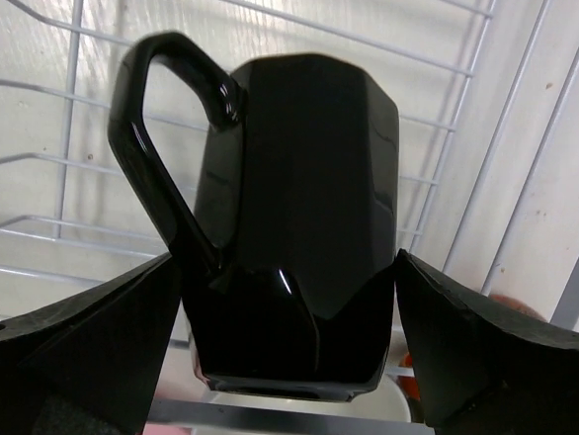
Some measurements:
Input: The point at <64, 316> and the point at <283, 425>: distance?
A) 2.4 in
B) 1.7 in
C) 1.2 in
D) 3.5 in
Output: D
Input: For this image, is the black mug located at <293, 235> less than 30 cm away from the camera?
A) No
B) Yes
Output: B
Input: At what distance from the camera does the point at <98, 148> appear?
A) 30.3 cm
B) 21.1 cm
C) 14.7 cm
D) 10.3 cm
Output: B
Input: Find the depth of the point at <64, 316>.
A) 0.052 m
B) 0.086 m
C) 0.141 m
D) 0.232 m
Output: B
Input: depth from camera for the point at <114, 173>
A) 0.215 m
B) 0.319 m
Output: A
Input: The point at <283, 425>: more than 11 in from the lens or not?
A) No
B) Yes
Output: A
